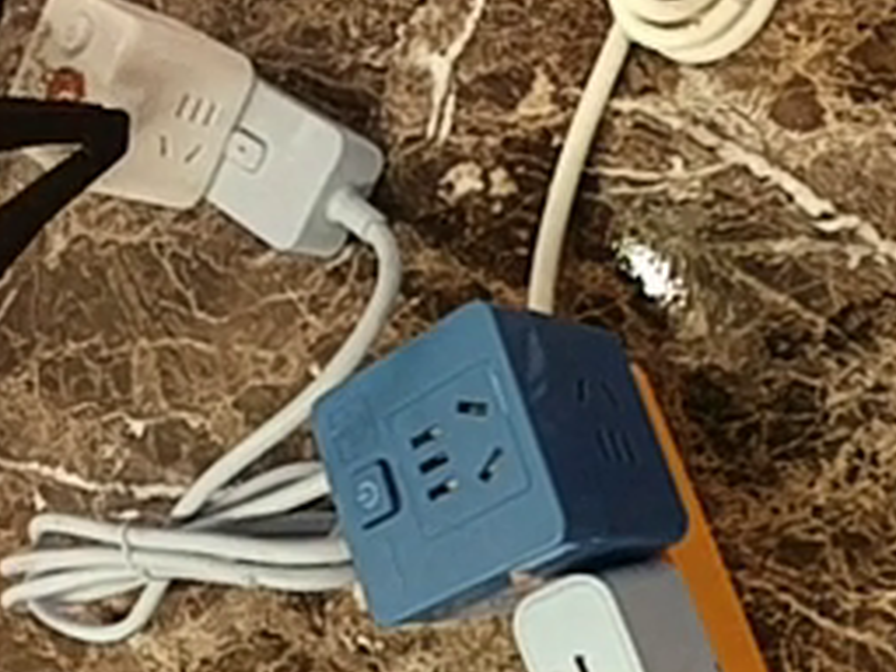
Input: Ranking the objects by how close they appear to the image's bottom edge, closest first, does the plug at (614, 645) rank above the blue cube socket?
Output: yes
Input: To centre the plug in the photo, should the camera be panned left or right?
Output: right
